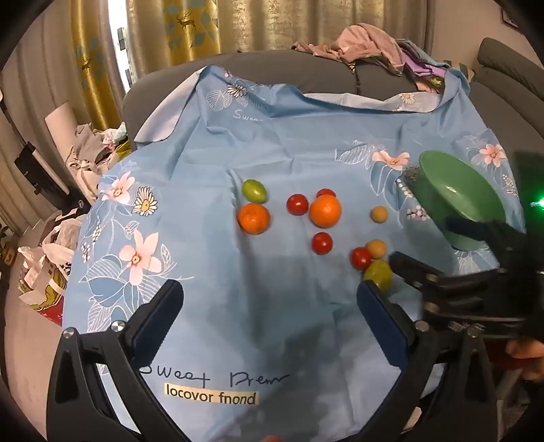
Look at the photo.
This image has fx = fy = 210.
**Question:** Order the spot at pixel (345, 153) and the spot at pixel (158, 333) by distance to the camera: which is closest?
**Answer:** The spot at pixel (158, 333) is in front.

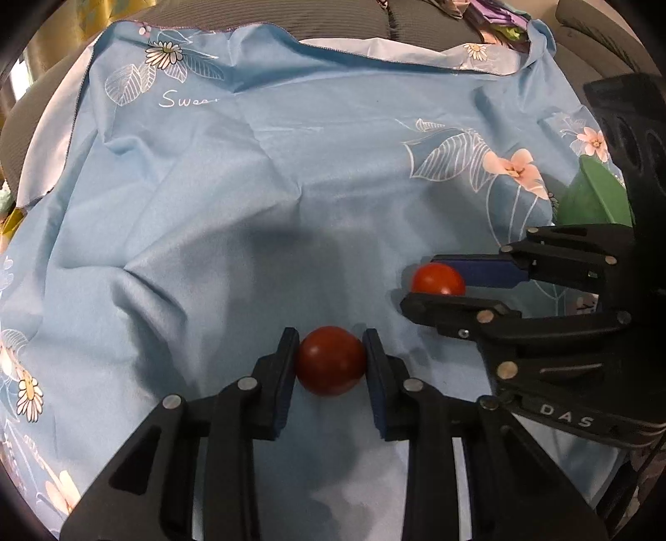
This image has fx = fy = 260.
**Question:** Order the spot at pixel (358, 122) and the spot at pixel (476, 314) by distance to the camera: which is closest?
**Answer:** The spot at pixel (476, 314) is in front.

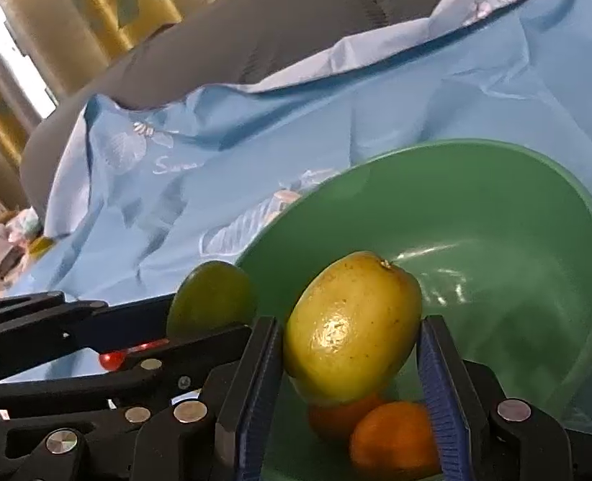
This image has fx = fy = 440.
**Question:** Order the spot at pixel (341, 315) and the spot at pixel (292, 188) by distance to the camera: which is closest?
**Answer:** The spot at pixel (341, 315) is in front.

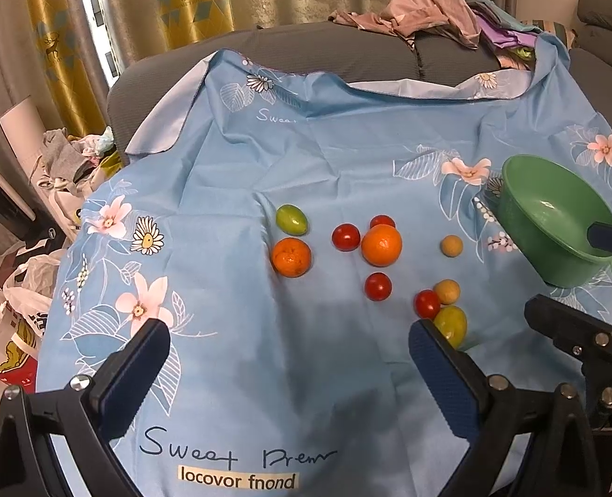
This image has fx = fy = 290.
**Question:** Order the spot at pixel (363, 147) and the spot at pixel (240, 300) by distance to the camera: which is closest?
**Answer:** The spot at pixel (240, 300) is in front.

